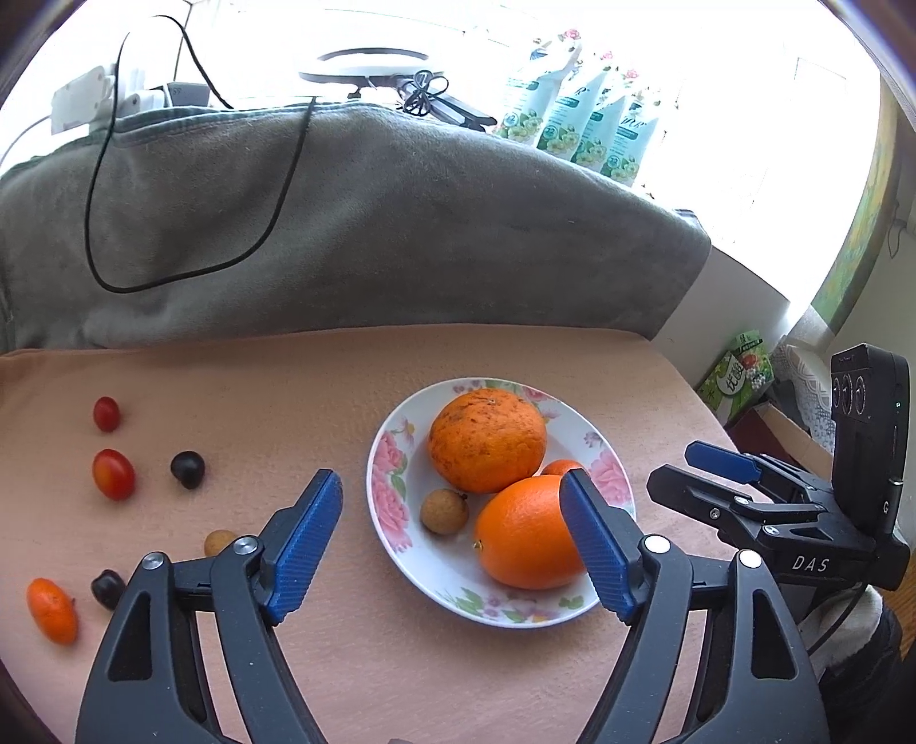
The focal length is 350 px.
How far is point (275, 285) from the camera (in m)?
0.224
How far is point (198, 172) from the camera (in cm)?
15.3
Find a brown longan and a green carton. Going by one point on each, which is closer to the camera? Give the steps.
Brown longan: at (444, 511), depth ≈ 18.8 cm
Green carton: at (742, 372), depth ≈ 58.5 cm
Comparison: 18.8 < 58.5
Answer: brown longan
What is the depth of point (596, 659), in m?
0.150
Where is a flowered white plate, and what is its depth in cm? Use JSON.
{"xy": [385, 481], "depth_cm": 19.3}
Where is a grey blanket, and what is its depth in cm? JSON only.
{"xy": [344, 229], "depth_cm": 21.7}
